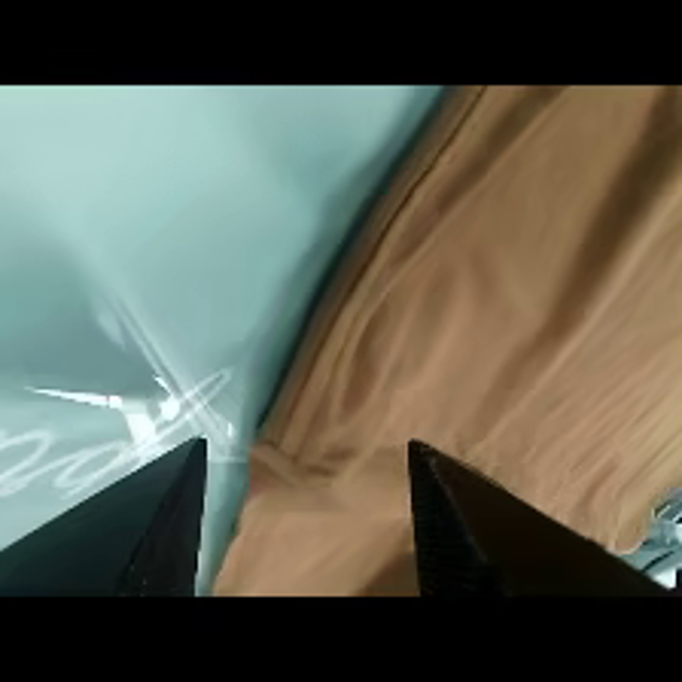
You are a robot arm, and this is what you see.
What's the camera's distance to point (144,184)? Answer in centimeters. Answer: 12.9 centimeters
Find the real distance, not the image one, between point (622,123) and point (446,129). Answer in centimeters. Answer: 7.2 centimeters
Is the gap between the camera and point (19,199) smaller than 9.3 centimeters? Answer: no
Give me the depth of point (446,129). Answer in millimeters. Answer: 165 millimeters
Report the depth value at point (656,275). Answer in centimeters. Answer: 29.9 centimeters
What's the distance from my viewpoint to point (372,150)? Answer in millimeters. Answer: 156 millimeters
